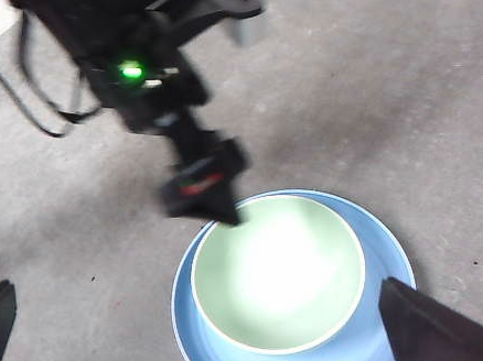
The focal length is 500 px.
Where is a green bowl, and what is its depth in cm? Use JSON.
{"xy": [278, 279], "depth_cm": 44.5}
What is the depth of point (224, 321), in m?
0.41
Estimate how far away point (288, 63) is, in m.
0.62
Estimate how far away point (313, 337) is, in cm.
39.4
